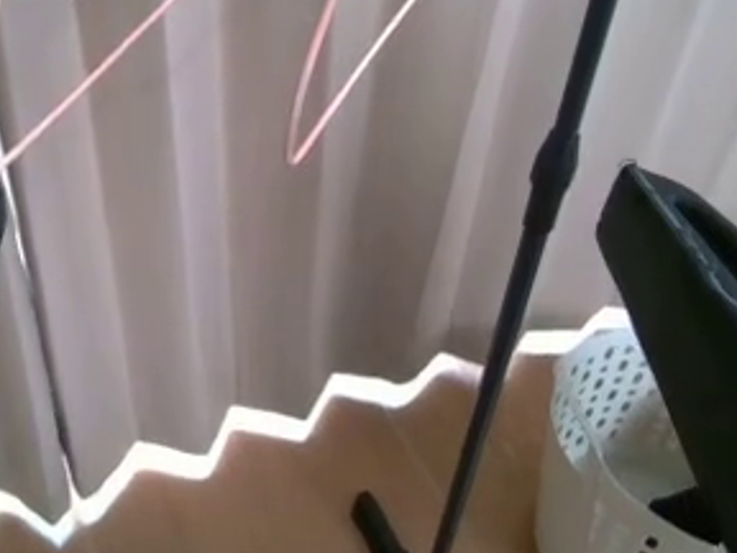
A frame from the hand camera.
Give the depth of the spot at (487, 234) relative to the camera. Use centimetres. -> 139.3 cm, roughly.
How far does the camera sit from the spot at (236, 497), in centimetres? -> Roughly 137.9 cm from the viewpoint.
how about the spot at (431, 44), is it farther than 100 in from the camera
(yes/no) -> no
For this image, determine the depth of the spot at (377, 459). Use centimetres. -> Maybe 147.4 cm.
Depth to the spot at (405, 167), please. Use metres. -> Roughly 1.213 m from the viewpoint.
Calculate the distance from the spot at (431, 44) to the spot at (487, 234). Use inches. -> I get 15.6 in.
